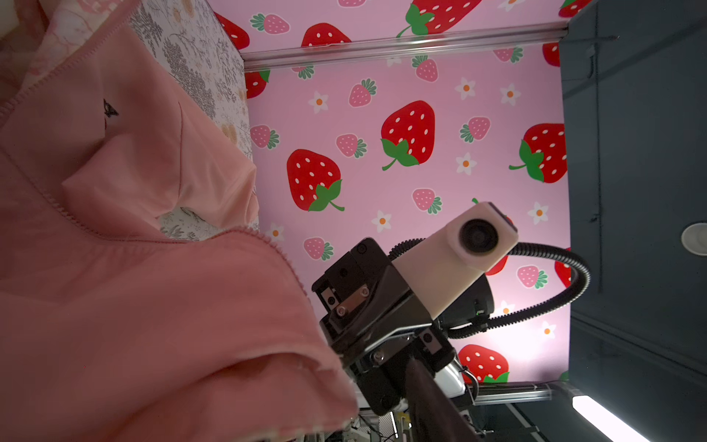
Question: Say the depth of point x=214, y=186.
A) 3723 millimeters
B) 799 millimeters
C) 371 millimeters
D) 1725 millimeters
Answer: C

Question: Point x=525, y=192 and point x=447, y=108: distance?
A) 333 millimeters
B) 623 millimeters
Answer: A

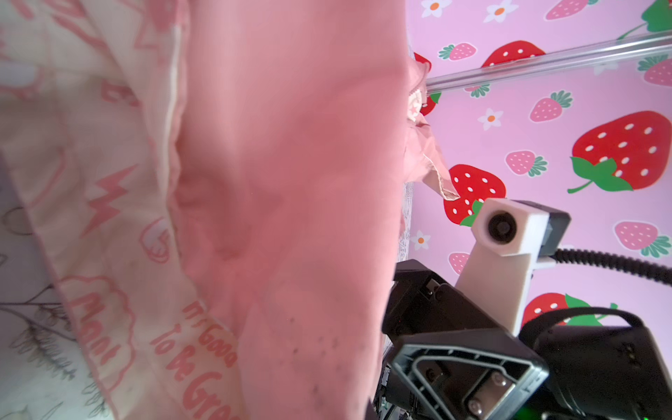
Question: Say the depth of point x=512, y=211.
A) 241 millimeters
B) 132 millimeters
Answer: B

Question: Point x=100, y=116 and point x=512, y=211: distance?
A) 108 millimeters
B) 359 millimeters
C) 197 millimeters
Answer: C

